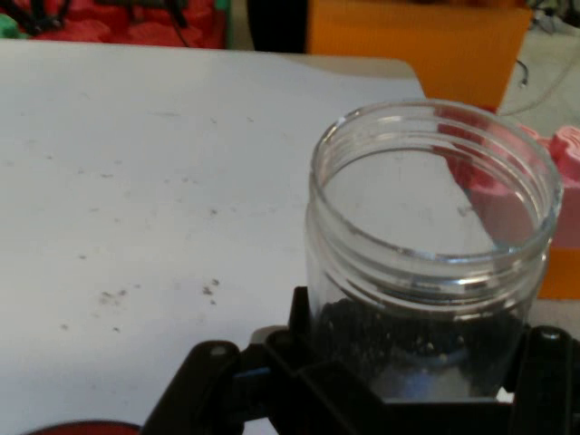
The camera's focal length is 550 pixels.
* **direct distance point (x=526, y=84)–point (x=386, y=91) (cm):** 146
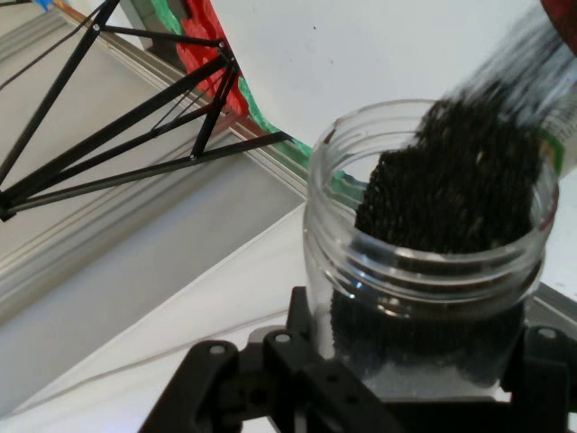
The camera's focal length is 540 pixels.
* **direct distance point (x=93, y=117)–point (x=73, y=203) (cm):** 55
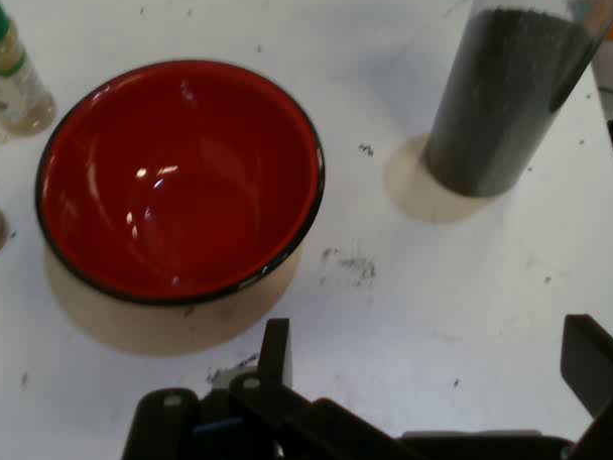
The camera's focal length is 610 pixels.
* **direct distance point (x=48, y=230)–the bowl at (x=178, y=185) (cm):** 10
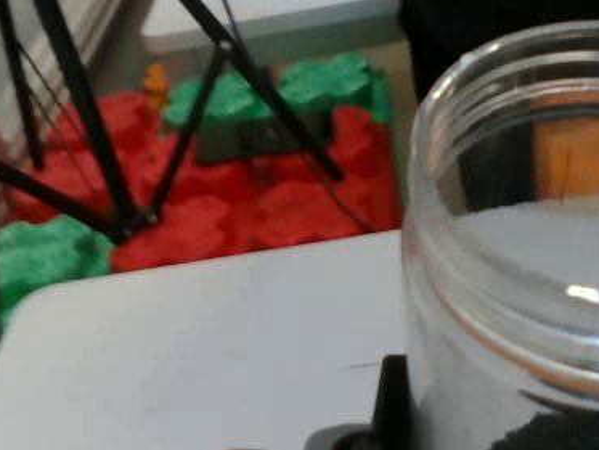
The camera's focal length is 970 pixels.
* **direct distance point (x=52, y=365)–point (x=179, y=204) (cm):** 33
